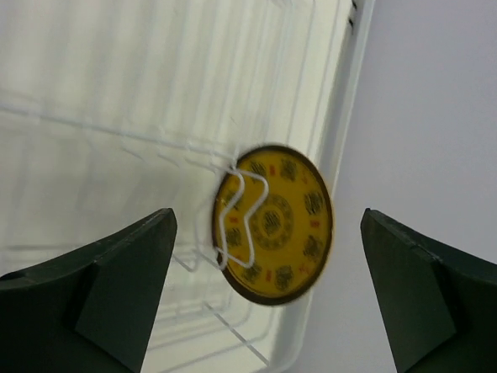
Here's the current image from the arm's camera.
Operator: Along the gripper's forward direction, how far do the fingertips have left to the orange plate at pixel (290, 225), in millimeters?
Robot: Approx. 84 mm.
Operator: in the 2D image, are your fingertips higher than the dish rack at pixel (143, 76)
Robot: No.
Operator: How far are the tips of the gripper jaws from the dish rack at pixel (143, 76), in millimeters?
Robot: Approx. 203 mm.
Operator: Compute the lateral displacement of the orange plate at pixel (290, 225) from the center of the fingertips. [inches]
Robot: 0.9 in to the right.
